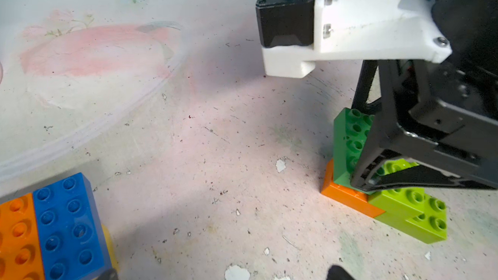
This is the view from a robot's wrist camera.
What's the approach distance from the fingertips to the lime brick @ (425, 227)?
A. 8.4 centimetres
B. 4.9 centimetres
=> A. 8.4 centimetres
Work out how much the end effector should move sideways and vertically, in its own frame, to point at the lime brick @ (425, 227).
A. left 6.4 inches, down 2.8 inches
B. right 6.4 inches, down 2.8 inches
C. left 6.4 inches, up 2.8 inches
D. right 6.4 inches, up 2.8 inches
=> B. right 6.4 inches, down 2.8 inches
